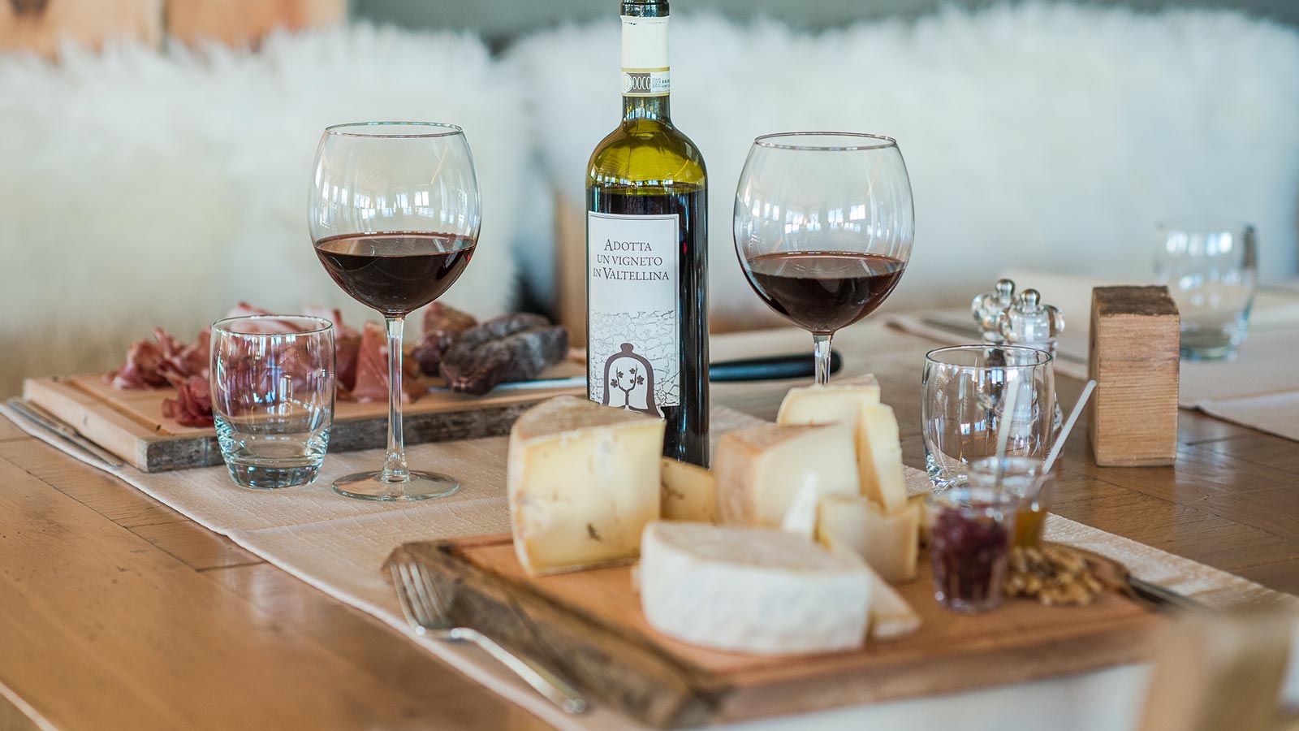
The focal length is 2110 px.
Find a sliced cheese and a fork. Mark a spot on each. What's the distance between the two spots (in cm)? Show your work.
Sliced cheese: pixel (751, 590), depth ≈ 85.5 cm
Fork: pixel (443, 629), depth ≈ 95.0 cm
Offset in the image plane ≈ 13.7 cm
Depth offset = 95.0 − 85.5 = 9.5 cm
Distance = √(offset in the image plane² + depth offset²) = √(13.7² + 9.5²) = 16.7 cm
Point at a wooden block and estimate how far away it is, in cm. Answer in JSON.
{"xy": [1134, 376], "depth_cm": 122.4}
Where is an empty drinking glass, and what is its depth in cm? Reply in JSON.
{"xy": [273, 397], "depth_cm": 115.2}
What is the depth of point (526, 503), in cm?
95.1
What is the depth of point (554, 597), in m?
0.93
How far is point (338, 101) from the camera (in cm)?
182.8
